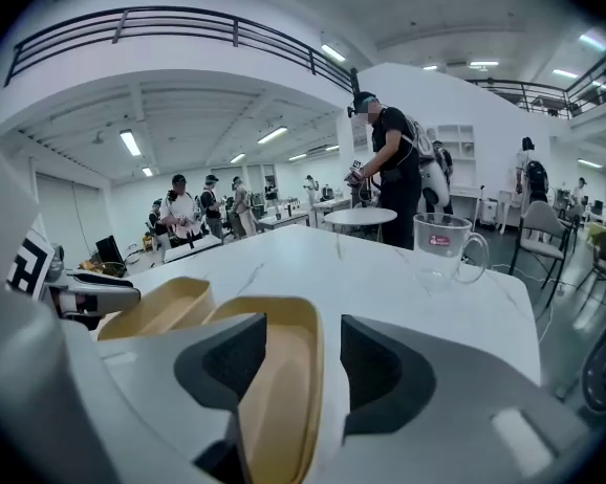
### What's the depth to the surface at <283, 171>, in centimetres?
approximately 571.0 centimetres

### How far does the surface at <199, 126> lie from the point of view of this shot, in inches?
approximately 100.2 inches

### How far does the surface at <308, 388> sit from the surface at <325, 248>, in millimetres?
approximately 303 millimetres

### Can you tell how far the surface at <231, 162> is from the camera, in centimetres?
approximately 494.5 centimetres

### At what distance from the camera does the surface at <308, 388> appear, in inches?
approximately 4.2 inches

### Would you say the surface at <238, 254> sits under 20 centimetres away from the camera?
nope

